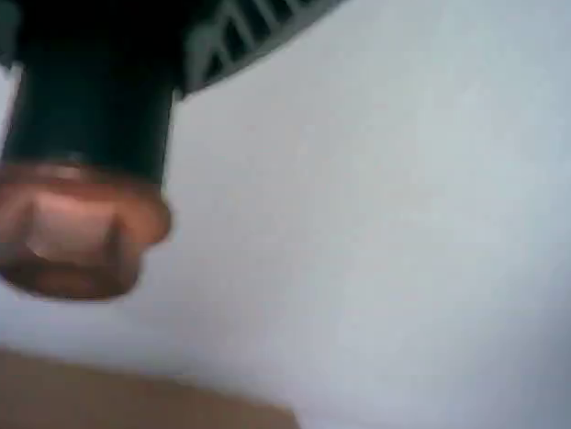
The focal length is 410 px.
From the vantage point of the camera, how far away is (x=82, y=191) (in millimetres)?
68

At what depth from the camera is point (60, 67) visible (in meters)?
0.07

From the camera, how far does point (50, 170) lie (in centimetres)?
6.7

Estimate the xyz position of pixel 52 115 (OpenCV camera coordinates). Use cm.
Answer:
(-3.7, -1.6, 6.8)

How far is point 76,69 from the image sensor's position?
0.230ft

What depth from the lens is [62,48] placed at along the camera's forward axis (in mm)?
71

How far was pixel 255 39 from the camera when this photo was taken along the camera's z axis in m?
0.09

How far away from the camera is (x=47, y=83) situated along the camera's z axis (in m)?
0.07

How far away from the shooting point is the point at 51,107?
0.07 m

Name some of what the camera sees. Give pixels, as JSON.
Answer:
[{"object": "black sleeve", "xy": [92, 113]}]
